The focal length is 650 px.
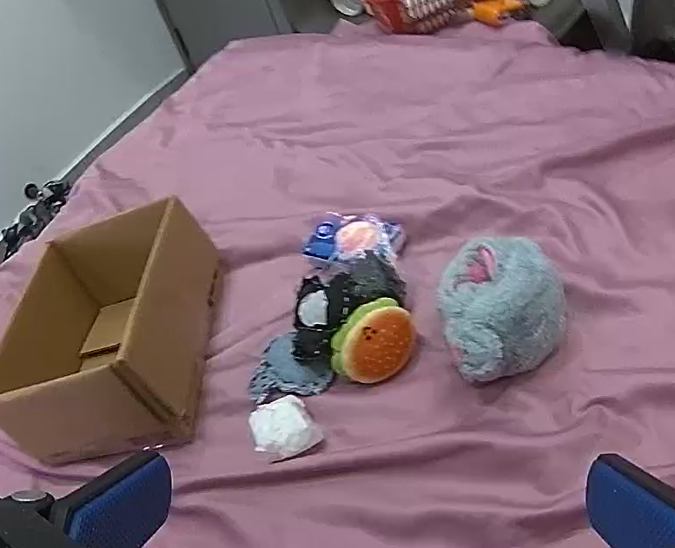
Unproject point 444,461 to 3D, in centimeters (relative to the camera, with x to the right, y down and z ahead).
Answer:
(6.7, 11.9, 39.4)

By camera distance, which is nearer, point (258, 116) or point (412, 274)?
point (412, 274)

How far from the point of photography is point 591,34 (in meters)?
0.88

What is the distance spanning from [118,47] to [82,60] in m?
0.13

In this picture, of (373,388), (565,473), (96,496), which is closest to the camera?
(96,496)

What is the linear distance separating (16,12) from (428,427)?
164.6 cm

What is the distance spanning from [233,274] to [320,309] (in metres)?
0.16

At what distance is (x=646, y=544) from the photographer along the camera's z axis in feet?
0.30

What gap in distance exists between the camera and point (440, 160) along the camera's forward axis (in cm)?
60.7

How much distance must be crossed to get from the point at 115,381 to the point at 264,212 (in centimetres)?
28.2

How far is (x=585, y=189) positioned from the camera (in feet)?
1.68

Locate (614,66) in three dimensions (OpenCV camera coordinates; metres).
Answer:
(0.295, -0.227, 0.628)

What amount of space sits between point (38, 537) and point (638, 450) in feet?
1.21

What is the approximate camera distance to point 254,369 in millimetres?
500

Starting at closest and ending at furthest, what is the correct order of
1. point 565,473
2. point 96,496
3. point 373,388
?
point 96,496 → point 565,473 → point 373,388

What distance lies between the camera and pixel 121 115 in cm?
187.0

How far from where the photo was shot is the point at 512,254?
0.42 metres

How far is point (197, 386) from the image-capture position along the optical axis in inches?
19.49

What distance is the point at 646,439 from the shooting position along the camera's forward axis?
0.36m

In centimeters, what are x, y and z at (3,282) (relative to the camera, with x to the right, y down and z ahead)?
(-41.1, 0.7, 72.3)

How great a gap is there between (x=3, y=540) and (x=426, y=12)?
0.87 metres

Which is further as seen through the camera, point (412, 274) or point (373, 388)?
point (412, 274)

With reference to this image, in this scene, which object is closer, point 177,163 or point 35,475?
point 35,475
